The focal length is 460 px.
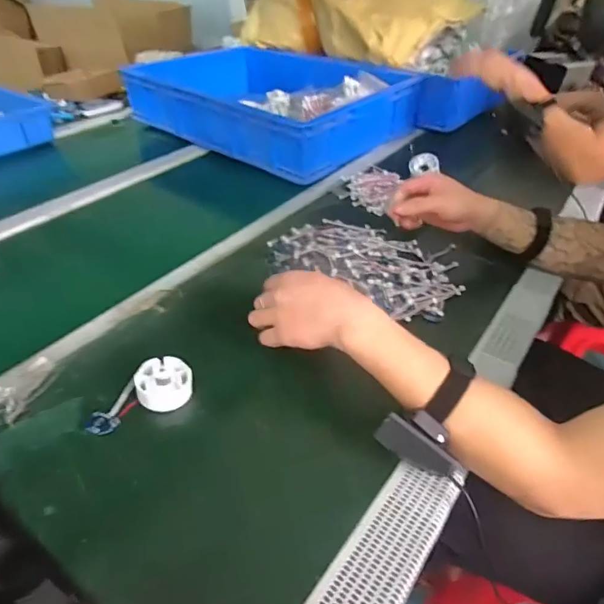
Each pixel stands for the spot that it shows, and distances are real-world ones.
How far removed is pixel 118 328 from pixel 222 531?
259 millimetres

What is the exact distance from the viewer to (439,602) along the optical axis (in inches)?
31.98

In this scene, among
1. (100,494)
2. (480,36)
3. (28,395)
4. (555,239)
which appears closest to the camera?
(100,494)

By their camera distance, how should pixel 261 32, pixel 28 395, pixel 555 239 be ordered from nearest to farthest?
pixel 28 395
pixel 555 239
pixel 261 32

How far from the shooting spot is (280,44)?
127.5 centimetres

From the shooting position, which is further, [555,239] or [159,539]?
[555,239]

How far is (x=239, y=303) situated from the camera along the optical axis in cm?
58.4

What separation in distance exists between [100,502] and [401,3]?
1.175 m

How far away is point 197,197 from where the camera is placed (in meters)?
1.123

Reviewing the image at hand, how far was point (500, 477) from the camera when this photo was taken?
0.383 m

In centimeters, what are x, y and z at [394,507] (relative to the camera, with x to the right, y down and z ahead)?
(7.9, 17.6, 38.5)

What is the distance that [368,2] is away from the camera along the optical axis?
1.089 metres

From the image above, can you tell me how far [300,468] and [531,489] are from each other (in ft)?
0.866

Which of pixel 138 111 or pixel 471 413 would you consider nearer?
pixel 471 413

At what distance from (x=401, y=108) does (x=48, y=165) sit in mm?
799

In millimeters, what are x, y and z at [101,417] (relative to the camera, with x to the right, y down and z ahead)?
(-198, 114, 449)

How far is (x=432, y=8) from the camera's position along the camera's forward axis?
1057 mm

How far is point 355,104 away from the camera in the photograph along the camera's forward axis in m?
0.896

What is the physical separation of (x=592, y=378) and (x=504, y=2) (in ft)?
4.084

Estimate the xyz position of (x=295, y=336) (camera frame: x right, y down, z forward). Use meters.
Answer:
(-0.006, 0.035, 0.456)

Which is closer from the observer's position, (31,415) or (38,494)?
(38,494)

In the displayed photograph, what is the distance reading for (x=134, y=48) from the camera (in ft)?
6.863

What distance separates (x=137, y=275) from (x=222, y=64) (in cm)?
61.5
